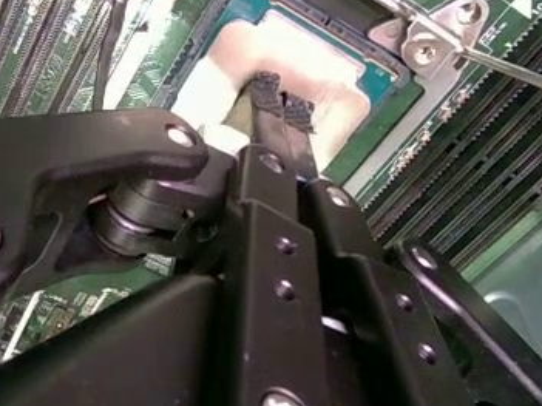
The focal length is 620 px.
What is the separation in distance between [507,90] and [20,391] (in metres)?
0.140

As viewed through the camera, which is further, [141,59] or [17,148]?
[141,59]

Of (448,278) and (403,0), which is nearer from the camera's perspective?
(448,278)

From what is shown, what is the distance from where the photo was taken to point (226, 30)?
0.458ft

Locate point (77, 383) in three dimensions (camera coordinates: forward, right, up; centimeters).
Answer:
(6.2, -2.0, -1.8)

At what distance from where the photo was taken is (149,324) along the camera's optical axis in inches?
2.92

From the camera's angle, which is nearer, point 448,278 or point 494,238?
point 448,278

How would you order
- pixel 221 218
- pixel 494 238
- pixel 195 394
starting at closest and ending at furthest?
1. pixel 195 394
2. pixel 221 218
3. pixel 494 238

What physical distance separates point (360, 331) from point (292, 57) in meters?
0.075

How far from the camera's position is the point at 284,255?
0.298 feet

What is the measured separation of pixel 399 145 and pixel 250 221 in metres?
0.085

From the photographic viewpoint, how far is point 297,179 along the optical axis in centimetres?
12.6

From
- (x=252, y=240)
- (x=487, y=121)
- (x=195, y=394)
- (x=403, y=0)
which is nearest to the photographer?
(x=195, y=394)

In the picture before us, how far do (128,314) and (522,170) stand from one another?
134mm

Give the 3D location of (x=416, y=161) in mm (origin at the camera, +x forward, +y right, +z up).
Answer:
(172, 40, 12)

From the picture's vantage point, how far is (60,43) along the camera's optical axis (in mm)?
145

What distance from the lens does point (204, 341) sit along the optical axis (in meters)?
0.077

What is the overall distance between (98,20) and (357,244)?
0.269ft

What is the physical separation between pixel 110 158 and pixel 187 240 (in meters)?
0.026

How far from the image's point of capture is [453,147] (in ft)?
0.549

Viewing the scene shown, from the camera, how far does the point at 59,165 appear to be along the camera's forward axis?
0.086m

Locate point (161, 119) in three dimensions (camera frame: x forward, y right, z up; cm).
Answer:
(11.2, -2.0, 1.5)

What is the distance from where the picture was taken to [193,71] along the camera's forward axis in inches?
5.74
